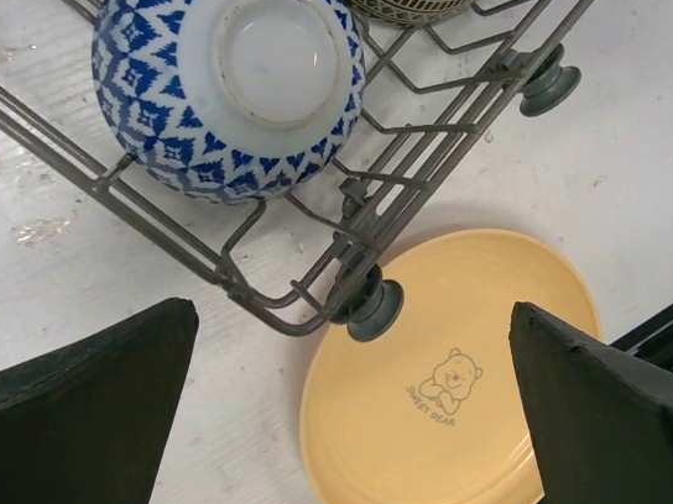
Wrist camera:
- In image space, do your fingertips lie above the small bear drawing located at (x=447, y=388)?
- Yes.
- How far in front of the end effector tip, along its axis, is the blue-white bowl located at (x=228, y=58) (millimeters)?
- Roughly 85 mm ahead of the tips.
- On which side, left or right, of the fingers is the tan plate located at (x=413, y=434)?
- My answer: right.
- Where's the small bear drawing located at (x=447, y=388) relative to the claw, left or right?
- Right.
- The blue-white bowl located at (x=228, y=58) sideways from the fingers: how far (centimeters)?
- Close to 4.5 cm to the left.
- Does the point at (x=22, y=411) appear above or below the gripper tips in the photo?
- In the photo, the point at (x=22, y=411) is below the gripper tips.
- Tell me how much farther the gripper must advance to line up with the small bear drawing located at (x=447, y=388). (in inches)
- 2.4 in along the approach axis.
